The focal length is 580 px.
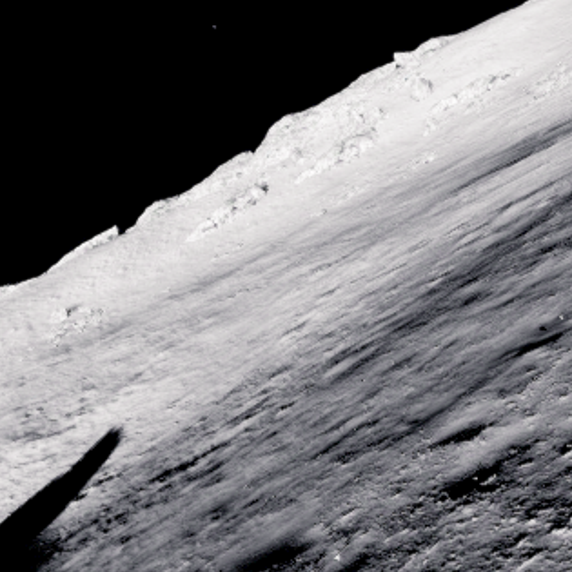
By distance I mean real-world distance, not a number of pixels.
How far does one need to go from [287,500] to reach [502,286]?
661 centimetres

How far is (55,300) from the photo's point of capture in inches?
2839

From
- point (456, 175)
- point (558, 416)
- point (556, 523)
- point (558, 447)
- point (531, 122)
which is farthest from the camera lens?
point (531, 122)

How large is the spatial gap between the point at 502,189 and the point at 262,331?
13.8 metres

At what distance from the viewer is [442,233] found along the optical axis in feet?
82.7

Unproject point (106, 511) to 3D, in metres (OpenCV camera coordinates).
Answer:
(-5.81, 6.93, 19.70)

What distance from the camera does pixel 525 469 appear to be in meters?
5.56

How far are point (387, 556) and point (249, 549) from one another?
261 centimetres

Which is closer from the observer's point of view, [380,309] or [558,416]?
[558,416]

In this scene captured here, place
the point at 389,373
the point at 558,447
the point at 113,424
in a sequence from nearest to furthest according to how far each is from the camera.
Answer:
the point at 558,447
the point at 389,373
the point at 113,424

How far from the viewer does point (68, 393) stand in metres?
42.8

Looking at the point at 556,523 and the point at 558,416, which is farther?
the point at 558,416

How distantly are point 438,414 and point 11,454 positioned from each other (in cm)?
3511

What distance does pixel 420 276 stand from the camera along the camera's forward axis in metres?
19.9

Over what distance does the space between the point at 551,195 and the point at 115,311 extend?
52985 mm

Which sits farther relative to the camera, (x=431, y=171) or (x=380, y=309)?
(x=431, y=171)

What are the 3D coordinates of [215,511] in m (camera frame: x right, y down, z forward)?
(-1.27, 3.69, 10.77)

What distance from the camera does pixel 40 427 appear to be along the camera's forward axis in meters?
38.8

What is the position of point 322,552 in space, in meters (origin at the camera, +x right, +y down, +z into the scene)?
(0.30, 2.48, 6.31)

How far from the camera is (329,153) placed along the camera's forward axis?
240 feet

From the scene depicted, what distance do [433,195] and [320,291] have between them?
13.2 m

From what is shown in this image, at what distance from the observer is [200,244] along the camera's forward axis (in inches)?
2848

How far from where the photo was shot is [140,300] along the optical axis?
2533 inches
